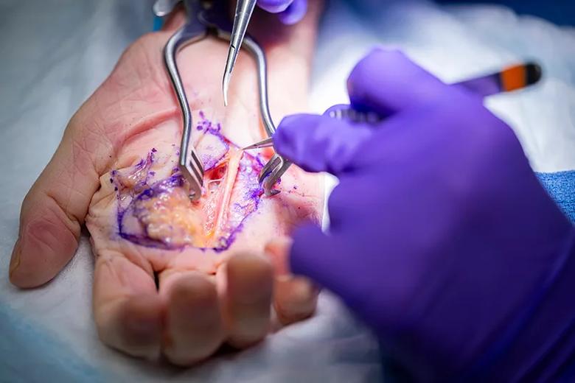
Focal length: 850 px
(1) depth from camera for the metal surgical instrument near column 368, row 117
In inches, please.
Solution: 15.4 in
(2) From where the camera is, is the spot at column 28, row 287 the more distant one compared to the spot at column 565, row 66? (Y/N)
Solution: N
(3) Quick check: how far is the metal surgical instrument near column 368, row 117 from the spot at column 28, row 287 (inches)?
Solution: 7.2 in
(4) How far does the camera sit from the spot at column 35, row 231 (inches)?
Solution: 16.0 in
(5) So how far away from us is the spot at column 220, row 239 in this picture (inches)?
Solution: 16.4 in
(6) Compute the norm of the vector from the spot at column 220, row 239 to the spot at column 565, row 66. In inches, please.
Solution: 11.2 in
